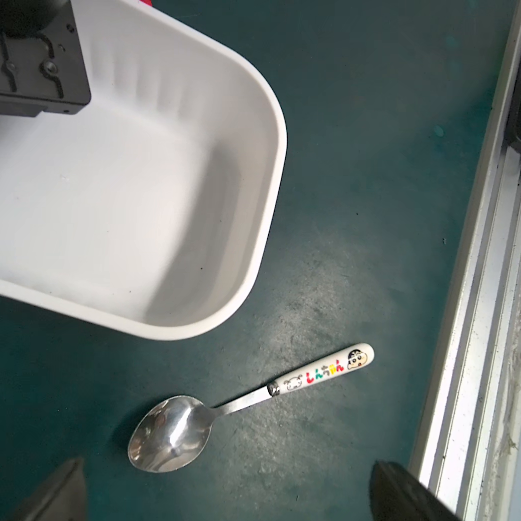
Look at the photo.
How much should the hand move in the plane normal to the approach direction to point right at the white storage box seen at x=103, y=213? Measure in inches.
3.3 left and 1.3 up
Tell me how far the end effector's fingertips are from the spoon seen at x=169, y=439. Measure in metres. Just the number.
0.102
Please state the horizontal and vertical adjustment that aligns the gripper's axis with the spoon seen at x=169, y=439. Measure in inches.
1.4 left and 2.5 down
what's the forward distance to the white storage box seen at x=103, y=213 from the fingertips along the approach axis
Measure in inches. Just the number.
6.0
